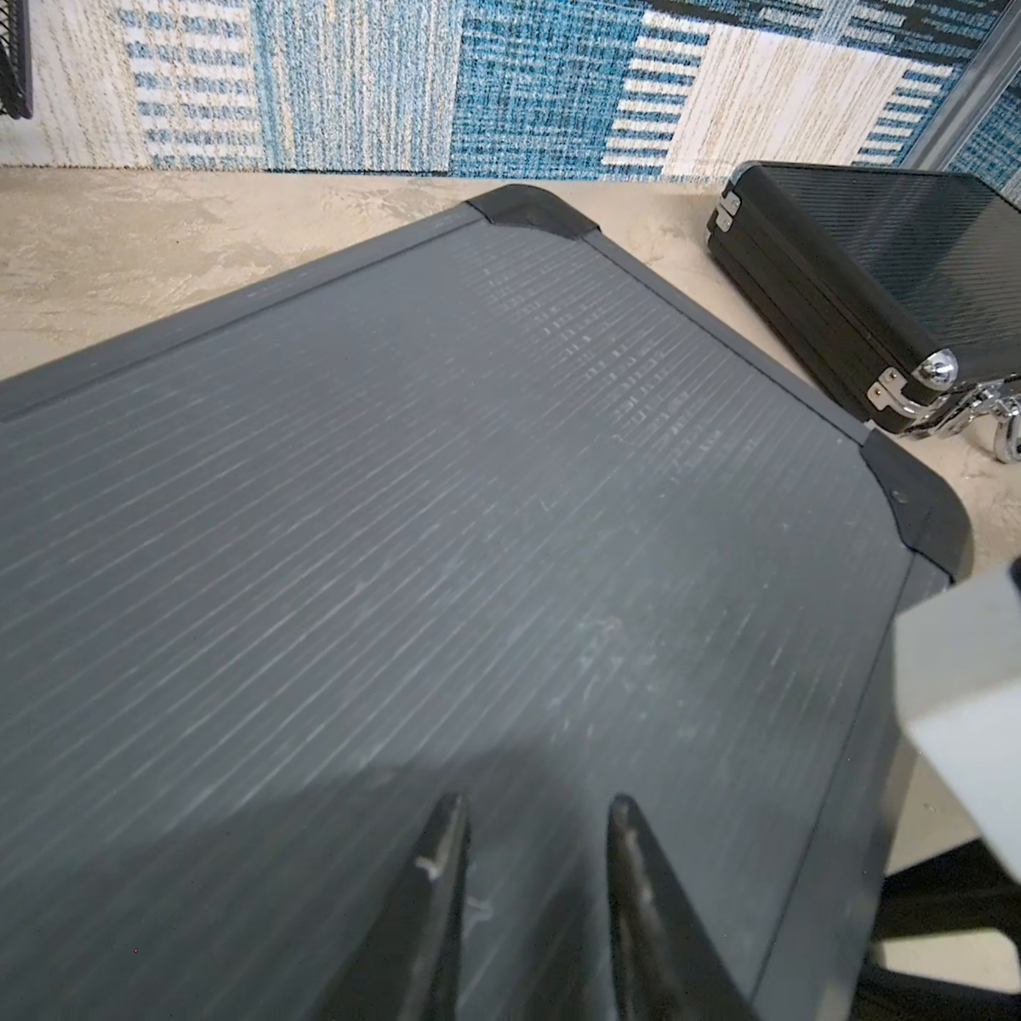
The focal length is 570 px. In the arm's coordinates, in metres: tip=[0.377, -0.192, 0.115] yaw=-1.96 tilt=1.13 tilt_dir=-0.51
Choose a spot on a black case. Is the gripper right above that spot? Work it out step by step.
Black case: at (892, 267)
Going straight down, the gripper lands at: (518, 836)
Error right in the image ≈ 0.235 m
Error up in the image ≈ 0.301 m
Image right, in the arm's axes = (cos(yaw), sin(yaw)) = (cos(-1.96), sin(-1.96)) = (-0.379, -0.925)
Image up, in the arm's axes = (-sin(yaw), cos(yaw)) = (0.925, -0.379)
Move = error right * image right + error up * image up = 0.235 * (-0.379, -0.925) + 0.301 * (0.925, -0.379) = (0.189, -0.331) m
Goal = tip + move = (0.377, -0.192) + (0.189, -0.331) = (0.566, -0.523) m
Distance to move = sqrt(0.189^2 + (-0.331)^2) = 0.381 m
Lined up (within 0.02 m)? 0.381 >= 0.02, so no
